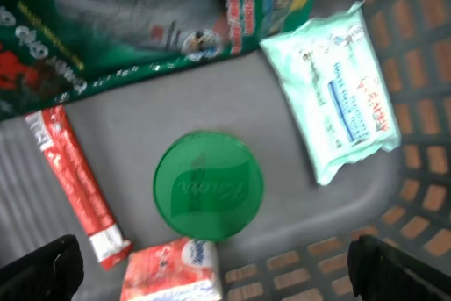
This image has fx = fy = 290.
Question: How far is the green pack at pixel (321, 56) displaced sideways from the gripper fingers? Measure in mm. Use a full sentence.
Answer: Laterally, the green pack at pixel (321, 56) lies away from the gripper tips by 77 millimeters right.

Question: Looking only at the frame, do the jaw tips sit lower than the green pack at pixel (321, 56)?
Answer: Yes.

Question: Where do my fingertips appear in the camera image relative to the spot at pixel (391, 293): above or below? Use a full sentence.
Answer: In the camera image, the fingertips are above the spot at pixel (391, 293).

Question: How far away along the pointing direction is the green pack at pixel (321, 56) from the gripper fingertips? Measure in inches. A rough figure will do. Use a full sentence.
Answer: Projected onto the approach axis, the distance from the fingertips to the green pack at pixel (321, 56) comes to 6 inches.

